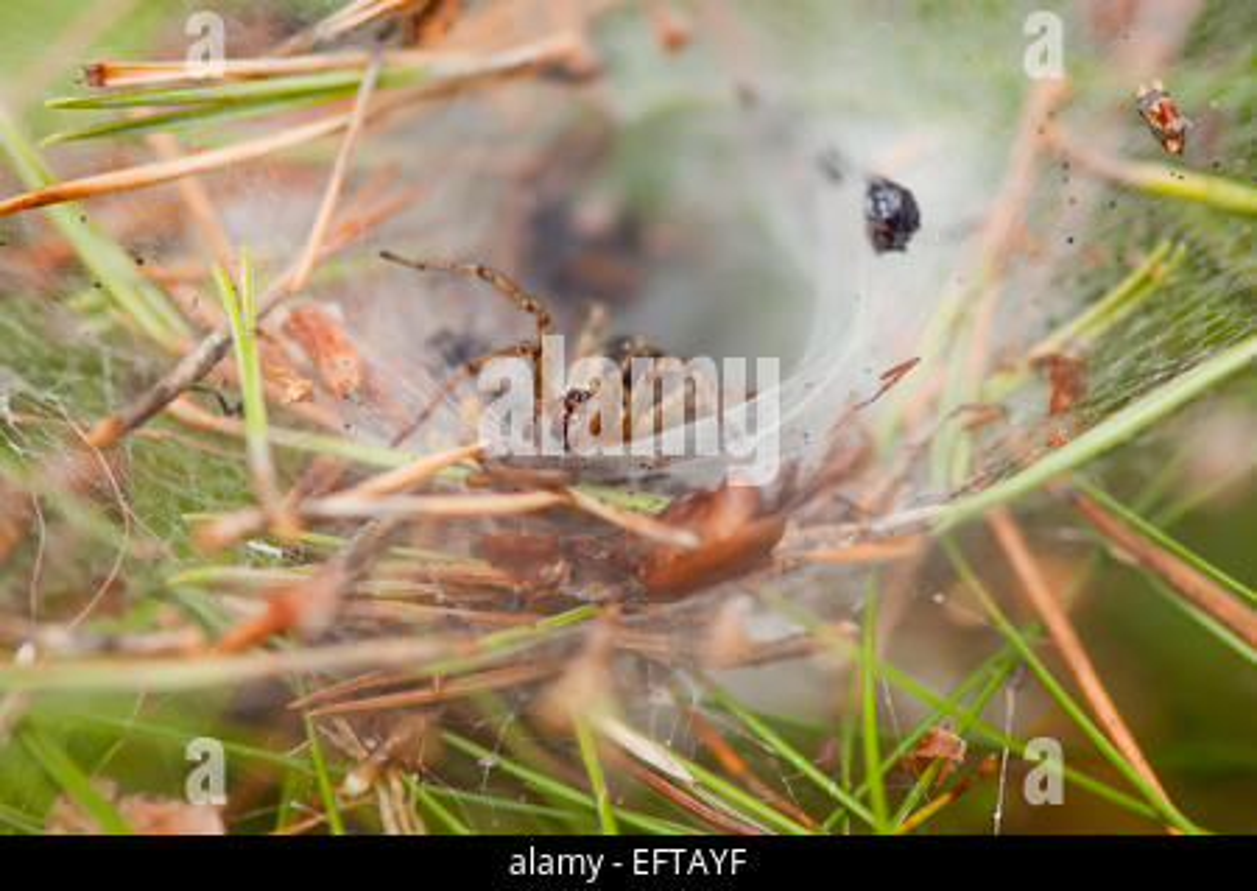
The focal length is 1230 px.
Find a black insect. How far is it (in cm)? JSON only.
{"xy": [889, 216], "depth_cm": 9.9}
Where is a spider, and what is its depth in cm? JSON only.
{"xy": [587, 347], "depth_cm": 10.5}
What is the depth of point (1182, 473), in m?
0.101
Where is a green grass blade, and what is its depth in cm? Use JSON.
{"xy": [1065, 696], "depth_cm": 9.1}
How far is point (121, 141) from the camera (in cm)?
8.8
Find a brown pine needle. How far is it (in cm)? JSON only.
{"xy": [1068, 643], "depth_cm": 9.5}
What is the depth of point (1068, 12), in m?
0.090
